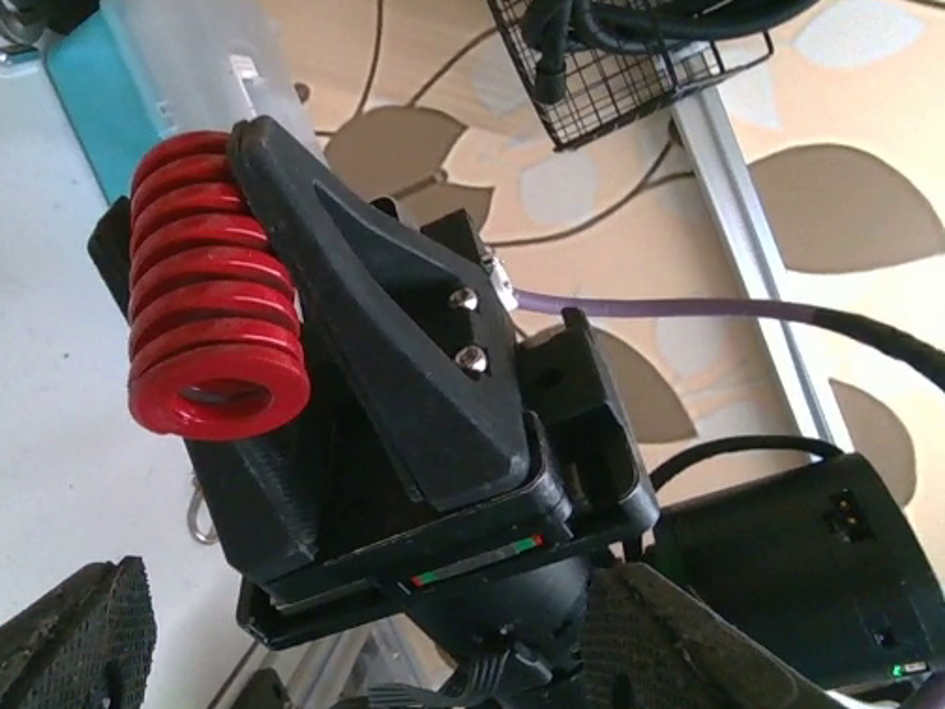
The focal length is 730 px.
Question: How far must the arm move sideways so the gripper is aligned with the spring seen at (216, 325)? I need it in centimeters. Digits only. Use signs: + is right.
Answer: -2.6

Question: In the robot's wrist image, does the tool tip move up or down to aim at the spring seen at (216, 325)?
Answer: up

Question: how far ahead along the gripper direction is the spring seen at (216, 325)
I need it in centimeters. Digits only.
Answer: 3.5

